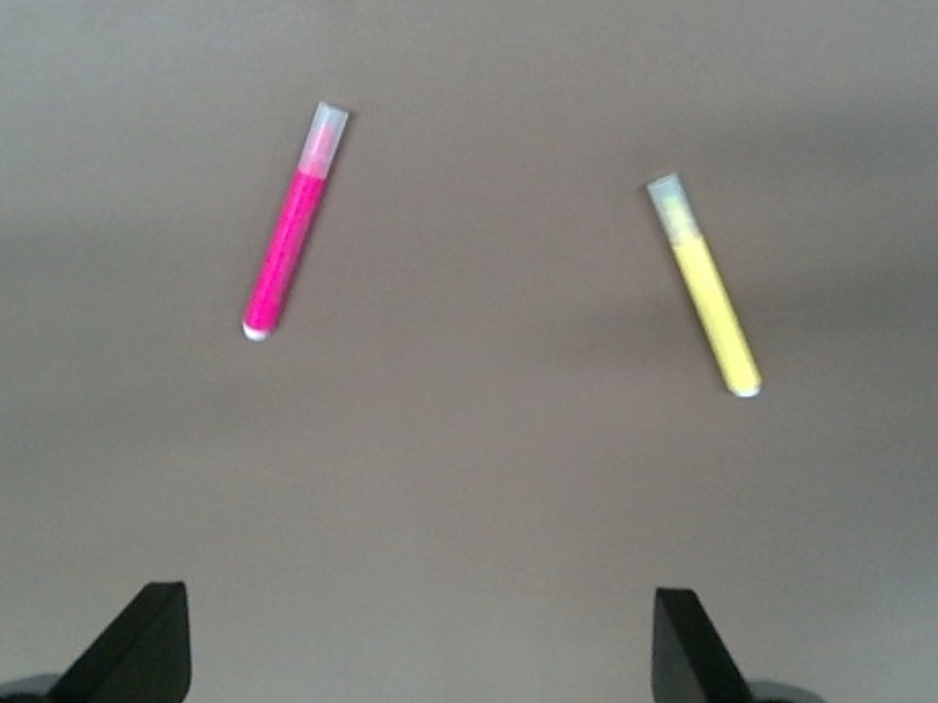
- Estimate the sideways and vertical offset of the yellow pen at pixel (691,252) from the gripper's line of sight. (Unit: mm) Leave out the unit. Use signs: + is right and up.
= [+124, +64]
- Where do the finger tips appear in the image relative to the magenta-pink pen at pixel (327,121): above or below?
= below
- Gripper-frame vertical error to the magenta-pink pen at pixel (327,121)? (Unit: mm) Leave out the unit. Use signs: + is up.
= +130
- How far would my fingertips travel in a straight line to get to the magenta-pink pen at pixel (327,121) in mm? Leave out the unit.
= 286
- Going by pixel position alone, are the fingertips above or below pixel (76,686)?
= above
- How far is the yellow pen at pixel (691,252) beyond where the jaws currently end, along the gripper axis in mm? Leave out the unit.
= 260
